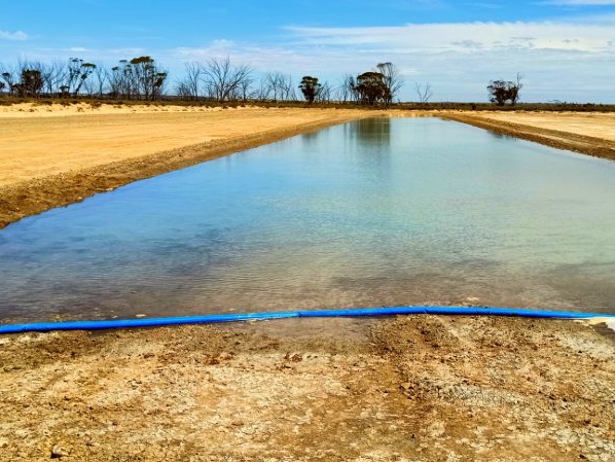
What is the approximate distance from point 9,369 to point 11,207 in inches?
276

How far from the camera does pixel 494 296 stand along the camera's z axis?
5866 millimetres

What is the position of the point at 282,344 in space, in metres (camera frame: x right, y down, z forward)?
(-0.18, 0.83, 4.76)

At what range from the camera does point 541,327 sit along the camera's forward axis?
4.98m

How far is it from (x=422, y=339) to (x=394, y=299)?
107cm

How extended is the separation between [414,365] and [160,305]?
101 inches

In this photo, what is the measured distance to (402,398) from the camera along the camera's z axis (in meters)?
3.76

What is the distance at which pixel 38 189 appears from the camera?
1213cm

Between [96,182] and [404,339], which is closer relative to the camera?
[404,339]

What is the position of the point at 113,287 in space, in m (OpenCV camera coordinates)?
(-1.87, 0.55, 6.43)

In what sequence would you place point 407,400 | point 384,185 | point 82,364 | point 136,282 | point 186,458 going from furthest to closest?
1. point 384,185
2. point 136,282
3. point 82,364
4. point 407,400
5. point 186,458

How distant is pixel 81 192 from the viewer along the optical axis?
41.9ft

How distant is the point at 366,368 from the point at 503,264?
335 centimetres

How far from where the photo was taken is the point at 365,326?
5.11 metres

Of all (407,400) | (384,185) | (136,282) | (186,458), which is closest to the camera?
(186,458)

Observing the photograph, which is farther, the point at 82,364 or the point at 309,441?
the point at 82,364

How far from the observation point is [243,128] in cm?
3557

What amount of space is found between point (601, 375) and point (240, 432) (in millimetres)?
2350

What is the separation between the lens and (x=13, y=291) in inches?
249

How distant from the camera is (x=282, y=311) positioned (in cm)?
556

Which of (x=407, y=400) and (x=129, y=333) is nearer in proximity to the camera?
(x=407, y=400)

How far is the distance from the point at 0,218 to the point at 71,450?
7526 mm

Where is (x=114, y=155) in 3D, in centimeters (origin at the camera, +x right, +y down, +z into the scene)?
(-546, -214, 1889)
